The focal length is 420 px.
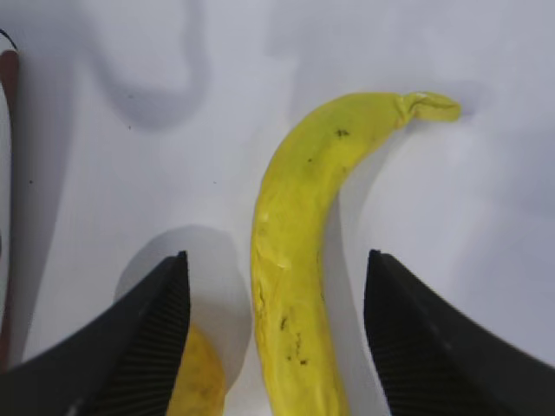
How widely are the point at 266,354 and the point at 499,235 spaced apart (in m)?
0.116

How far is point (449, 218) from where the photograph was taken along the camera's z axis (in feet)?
0.650

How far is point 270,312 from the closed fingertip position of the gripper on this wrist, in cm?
5.7

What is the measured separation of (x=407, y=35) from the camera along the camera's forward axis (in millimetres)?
209

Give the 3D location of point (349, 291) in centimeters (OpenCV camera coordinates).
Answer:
(3.3, 4.8, 20.3)

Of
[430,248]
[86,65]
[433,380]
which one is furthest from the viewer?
[86,65]

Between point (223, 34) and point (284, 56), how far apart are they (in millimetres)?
35

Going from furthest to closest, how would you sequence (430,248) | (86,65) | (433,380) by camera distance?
(86,65)
(430,248)
(433,380)

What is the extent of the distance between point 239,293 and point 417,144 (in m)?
0.113

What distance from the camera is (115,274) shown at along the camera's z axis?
0.736 ft

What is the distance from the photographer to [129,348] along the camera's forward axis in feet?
0.251

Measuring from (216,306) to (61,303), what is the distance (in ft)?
0.280

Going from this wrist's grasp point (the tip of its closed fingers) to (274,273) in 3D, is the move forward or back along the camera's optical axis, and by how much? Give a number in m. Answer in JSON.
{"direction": "forward", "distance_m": 0.053}

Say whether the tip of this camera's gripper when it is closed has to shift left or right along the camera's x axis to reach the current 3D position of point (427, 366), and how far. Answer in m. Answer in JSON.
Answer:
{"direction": "right", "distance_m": 0.028}

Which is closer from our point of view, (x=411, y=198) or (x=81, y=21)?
(x=411, y=198)

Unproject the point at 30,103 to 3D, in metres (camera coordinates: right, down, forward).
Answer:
(-0.140, -0.050, 0.241)

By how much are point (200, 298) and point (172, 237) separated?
0.035m

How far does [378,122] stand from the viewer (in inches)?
7.09

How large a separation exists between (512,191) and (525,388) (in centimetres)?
15.3

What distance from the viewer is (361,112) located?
0.180m

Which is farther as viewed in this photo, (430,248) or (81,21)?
(81,21)

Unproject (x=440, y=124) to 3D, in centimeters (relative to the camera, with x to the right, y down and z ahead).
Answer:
(7.6, -3.2, 20.2)

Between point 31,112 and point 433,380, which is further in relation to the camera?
point 31,112

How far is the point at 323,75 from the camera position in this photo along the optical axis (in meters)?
0.213

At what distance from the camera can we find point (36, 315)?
0.754 ft

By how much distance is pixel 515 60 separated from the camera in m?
0.199

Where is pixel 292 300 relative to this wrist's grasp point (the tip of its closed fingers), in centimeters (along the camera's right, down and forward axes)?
(0.6, 1.8, 5.0)
